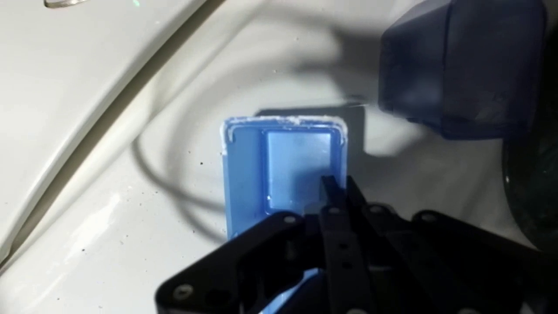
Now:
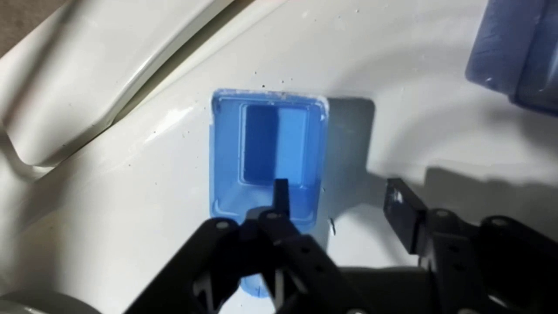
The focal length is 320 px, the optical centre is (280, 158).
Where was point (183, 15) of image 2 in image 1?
[83, 108]
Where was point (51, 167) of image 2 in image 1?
out of view
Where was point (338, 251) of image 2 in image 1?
hidden
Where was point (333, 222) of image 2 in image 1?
hidden
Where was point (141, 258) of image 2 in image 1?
out of view
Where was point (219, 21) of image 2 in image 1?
[124, 101]
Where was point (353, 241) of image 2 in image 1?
hidden
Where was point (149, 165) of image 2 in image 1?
[83, 289]
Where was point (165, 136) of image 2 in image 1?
[96, 250]
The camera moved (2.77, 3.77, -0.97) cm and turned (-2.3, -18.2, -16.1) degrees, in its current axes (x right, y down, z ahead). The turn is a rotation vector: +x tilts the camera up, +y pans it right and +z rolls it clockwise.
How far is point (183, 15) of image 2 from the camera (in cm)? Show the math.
Match in image 1: (83, 108)
Lens distortion: small
Corrected for the turn = (83, 108) rotated by (2.3, 18.2, 16.1) degrees = (221, 68)
Disparity in y = 68 - 15 = 53 px
Pixels from centre = 68 - 158 = -90 px
Depth = (focal length × move down - pixels from centre × move ahead) / disparity = (320 × 3.77 - (-90) × (-0.97)) / 53 = (1206.4 - 87.3) / 53 = 1119.1 / 53 = 21.1 cm
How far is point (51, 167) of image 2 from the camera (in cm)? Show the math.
Match in image 1: out of view, so can't triangulate
Depth by eye ≈ 25.3 cm
